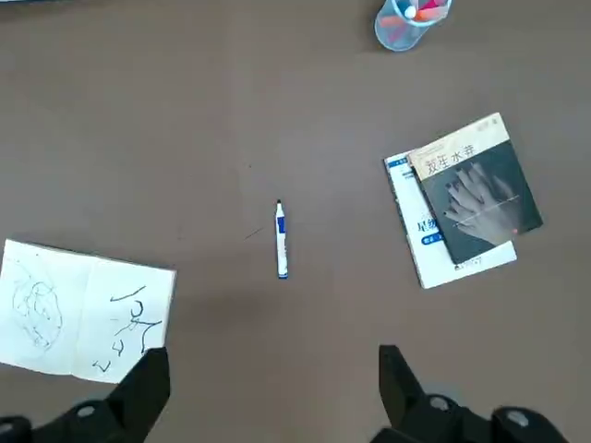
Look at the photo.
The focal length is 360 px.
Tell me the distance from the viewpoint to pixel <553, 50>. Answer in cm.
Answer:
approx. 61.6 centimetres
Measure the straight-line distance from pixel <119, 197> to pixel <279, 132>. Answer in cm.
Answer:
approx. 29.6 centimetres
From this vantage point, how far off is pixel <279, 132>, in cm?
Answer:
approx. 61.2 centimetres
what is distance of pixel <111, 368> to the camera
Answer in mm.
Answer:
approx. 616 millimetres
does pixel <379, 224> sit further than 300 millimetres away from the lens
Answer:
yep
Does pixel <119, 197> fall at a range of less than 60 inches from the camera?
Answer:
yep
